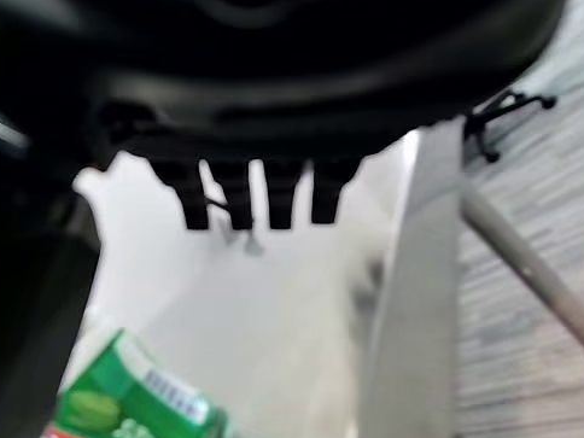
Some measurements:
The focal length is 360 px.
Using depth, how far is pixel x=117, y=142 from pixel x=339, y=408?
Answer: 13.1cm
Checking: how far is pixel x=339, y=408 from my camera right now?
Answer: 14.5cm
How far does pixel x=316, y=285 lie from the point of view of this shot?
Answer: 20.0cm
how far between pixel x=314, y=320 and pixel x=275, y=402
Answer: 4.4cm
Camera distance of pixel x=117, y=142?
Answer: 6.6cm
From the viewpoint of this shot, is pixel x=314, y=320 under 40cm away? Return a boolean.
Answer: True
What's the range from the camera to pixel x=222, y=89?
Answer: 5.6cm
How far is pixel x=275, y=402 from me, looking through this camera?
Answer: 17.4cm
